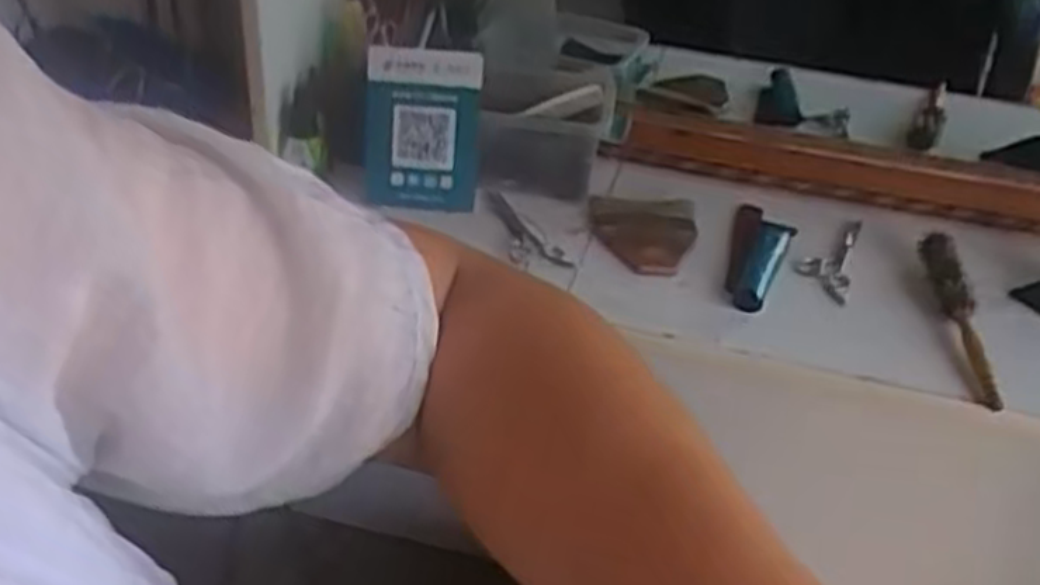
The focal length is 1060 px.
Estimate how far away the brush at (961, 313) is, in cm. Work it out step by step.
Edges: (930, 232), (997, 411)
Real size across the view ≈ 18.5 cm
Apparent size = √((997 − 930)² + (411 − 232)²) = 191 px
Distance from the camera = focal length × real size ÷ apparent size = 1060 × 18.5 ÷ 191 = 102.7 cm
